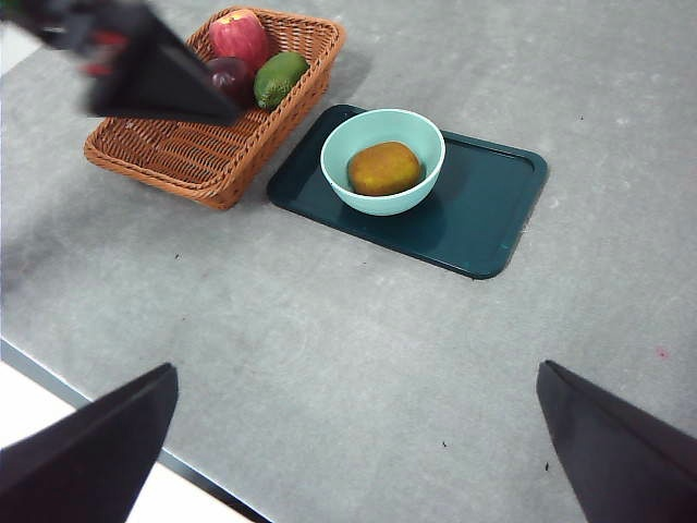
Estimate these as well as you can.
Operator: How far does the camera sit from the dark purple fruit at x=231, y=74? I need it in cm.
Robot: 56.0 centimeters
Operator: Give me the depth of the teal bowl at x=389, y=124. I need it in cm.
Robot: 50.8 centimeters
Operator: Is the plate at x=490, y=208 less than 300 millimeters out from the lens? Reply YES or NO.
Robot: NO
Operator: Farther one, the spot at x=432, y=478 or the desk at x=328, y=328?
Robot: the desk at x=328, y=328
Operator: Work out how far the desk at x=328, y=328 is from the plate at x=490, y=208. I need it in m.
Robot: 0.200 meters
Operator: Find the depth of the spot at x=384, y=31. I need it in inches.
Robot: 26.8 inches
